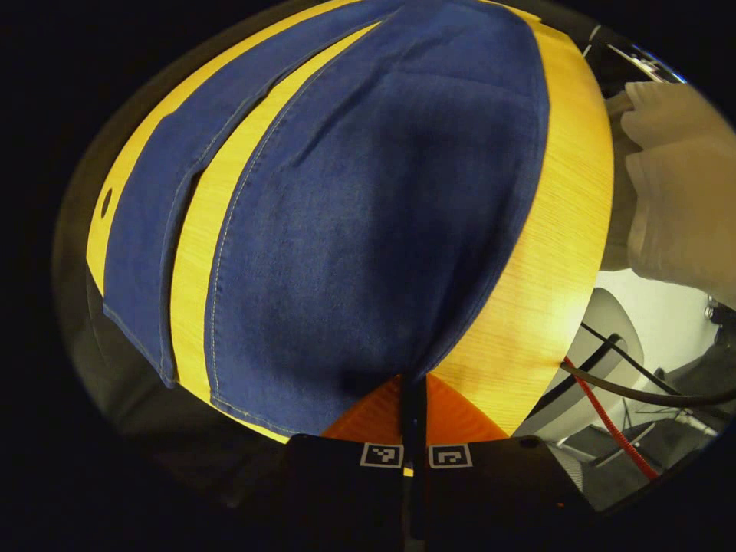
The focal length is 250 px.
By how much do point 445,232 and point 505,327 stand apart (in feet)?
0.204

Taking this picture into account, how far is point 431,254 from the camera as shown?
110mm

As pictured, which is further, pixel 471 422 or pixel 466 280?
pixel 466 280

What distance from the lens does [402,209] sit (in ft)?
0.367

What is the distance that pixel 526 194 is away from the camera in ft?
0.322

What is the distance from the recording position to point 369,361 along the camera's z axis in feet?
0.385

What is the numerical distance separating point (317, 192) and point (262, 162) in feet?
0.162

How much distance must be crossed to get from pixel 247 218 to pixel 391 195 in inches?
3.32

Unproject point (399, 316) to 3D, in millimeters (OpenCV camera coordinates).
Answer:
(14, 22, 114)

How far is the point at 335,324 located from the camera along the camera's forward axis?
12.0cm

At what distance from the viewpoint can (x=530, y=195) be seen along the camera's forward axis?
9.8cm

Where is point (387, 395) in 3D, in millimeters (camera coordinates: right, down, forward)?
(7, 64, 104)

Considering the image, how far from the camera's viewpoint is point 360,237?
11.6 cm

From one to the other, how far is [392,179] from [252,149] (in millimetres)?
101

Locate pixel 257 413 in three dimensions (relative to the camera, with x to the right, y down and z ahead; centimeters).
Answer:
(-8.2, 10.4, 13.2)

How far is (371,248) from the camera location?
115 mm

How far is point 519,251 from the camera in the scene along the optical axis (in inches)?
4.02

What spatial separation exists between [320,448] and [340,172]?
13.6 centimetres

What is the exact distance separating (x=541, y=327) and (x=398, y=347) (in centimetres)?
7.7

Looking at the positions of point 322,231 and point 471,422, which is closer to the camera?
point 471,422
